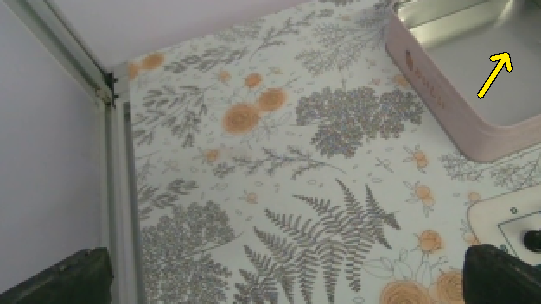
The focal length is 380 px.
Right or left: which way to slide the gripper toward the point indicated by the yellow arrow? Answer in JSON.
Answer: {"result": "right"}
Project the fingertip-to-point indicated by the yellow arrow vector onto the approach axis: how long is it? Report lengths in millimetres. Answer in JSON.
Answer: {"result_mm": 330}
